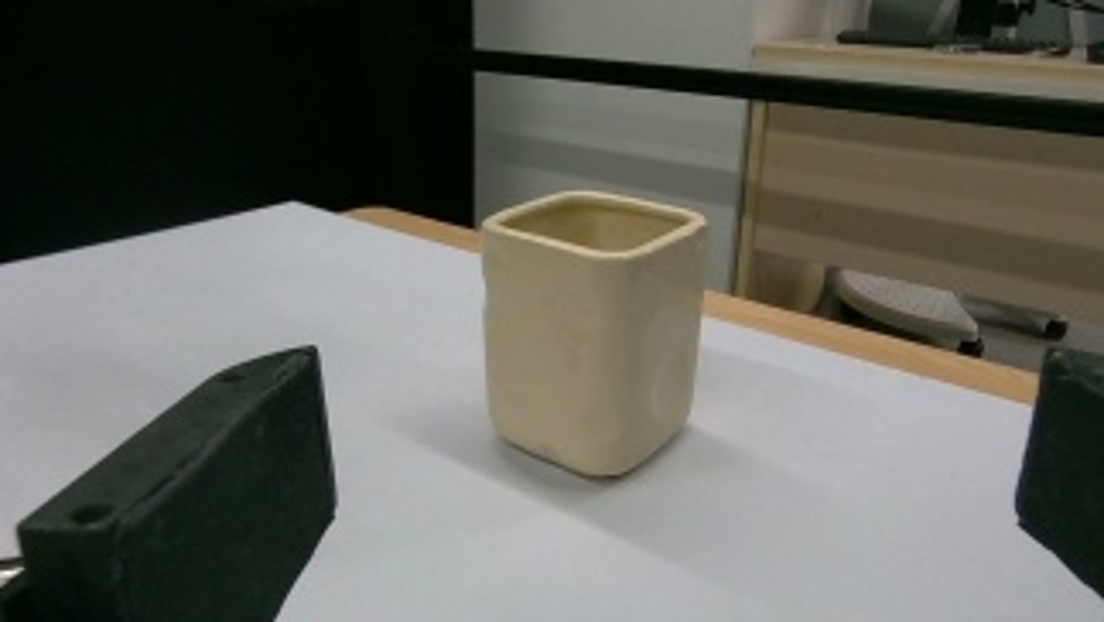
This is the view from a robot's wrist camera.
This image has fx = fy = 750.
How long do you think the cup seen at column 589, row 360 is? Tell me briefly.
It's 0.132 meters long.
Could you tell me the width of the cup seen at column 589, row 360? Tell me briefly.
Close to 0.093 meters.
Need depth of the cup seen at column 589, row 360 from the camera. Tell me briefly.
Depth: 0.295 meters.
